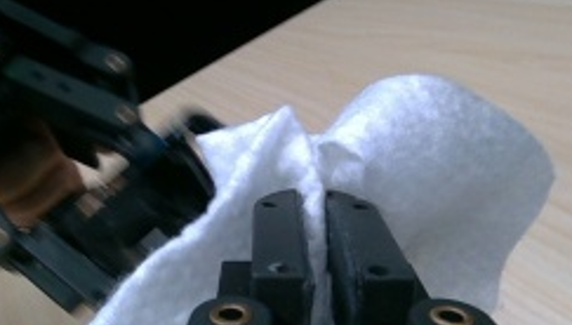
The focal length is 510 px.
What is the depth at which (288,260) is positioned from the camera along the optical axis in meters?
0.076

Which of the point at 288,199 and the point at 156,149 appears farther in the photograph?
the point at 156,149

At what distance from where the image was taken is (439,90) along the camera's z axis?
0.392 feet

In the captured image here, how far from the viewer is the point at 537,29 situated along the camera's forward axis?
1.377 feet

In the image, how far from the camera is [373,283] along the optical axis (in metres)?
0.071

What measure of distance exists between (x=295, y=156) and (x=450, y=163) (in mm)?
35

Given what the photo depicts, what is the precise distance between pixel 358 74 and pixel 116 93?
30.1 cm

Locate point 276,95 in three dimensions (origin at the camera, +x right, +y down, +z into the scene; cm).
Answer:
(-0.9, -5.9, 46.1)

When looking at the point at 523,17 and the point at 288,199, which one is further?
the point at 523,17

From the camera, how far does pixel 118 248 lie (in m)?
0.145

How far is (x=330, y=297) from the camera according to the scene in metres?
0.086

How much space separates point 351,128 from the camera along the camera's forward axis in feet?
0.402

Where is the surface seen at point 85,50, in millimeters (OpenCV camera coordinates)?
(-69, -39, 176)

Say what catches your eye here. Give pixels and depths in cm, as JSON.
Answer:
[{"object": "white wipe", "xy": [429, 161], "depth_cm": 11.5}]

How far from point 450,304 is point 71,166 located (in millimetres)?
184

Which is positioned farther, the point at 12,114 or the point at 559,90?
the point at 559,90

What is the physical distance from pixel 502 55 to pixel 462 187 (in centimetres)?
31.9

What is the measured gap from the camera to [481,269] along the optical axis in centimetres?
14.5
